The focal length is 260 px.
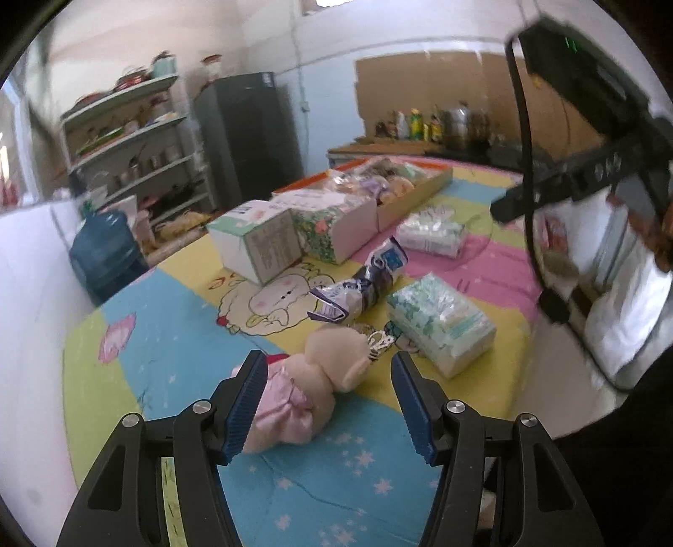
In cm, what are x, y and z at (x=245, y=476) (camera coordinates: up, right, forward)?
(-11.7, -5.4, 12.4)

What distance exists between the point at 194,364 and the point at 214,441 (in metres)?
0.166

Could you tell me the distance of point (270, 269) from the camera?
0.276m

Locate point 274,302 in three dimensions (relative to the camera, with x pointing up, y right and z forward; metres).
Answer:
(-0.014, -0.056, 0.252)

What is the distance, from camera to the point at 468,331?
0.157 metres

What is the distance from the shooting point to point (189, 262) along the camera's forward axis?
1.175 feet

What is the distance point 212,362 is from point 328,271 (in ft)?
0.492

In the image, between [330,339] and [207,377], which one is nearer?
[330,339]

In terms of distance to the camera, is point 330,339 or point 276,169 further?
point 276,169

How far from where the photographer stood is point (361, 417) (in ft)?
0.495

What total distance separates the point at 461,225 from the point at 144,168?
2.261 m

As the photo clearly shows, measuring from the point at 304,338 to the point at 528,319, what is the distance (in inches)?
7.99

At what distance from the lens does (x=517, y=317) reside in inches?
7.38

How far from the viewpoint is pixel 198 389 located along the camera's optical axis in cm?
18.1

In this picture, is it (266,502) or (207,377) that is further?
(207,377)

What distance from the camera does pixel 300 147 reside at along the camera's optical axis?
2.191 metres

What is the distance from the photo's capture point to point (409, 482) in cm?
11.1

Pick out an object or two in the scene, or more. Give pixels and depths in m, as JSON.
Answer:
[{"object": "colourful cartoon cloth", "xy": [177, 320], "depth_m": 0.253}, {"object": "tissue pack", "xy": [442, 324], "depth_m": 0.164}]
